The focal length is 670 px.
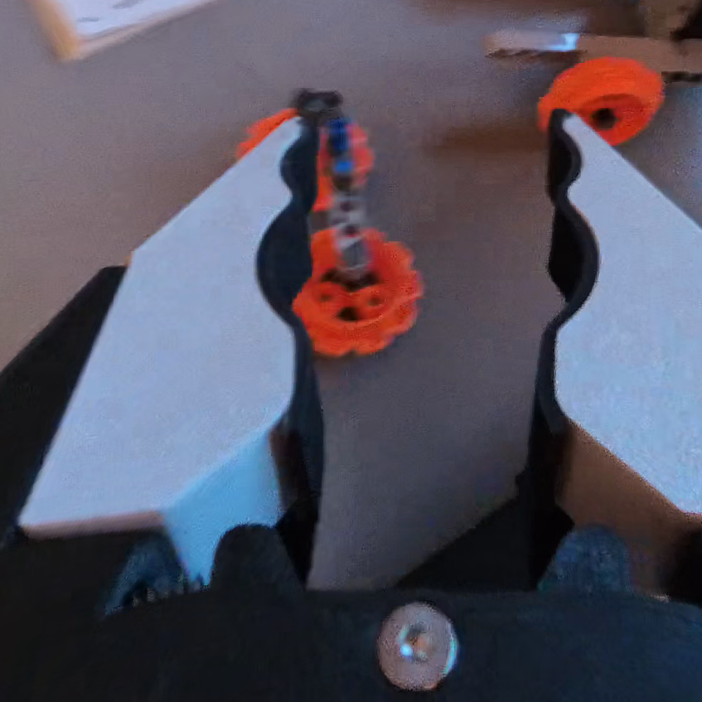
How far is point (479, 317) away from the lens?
0.20 metres

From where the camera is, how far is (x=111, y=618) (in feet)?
0.20

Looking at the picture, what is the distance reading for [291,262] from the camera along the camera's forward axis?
105mm

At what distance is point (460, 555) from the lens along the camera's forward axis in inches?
6.93

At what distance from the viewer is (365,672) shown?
0.186 ft

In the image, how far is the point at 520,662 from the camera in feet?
0.18

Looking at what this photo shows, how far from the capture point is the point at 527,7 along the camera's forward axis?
0.24 meters
